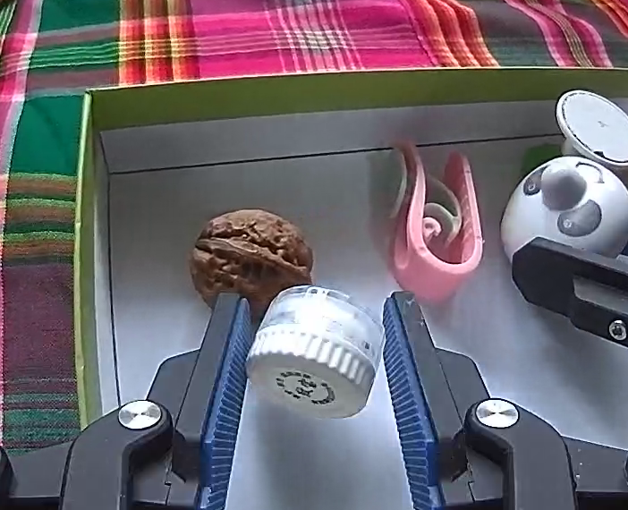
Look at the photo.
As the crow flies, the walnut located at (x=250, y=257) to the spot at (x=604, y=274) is 9 cm.
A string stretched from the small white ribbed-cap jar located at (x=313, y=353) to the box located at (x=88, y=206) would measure 6 cm.
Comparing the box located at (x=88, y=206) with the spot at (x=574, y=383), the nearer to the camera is the box located at (x=88, y=206).
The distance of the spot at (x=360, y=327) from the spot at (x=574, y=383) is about 8 cm.
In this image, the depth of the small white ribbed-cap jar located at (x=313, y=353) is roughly 11 cm.
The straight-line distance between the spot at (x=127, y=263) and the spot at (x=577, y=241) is 12 cm.
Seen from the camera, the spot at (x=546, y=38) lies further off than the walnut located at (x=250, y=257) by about 11 cm.
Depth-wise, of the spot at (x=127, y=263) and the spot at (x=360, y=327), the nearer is the spot at (x=360, y=327).
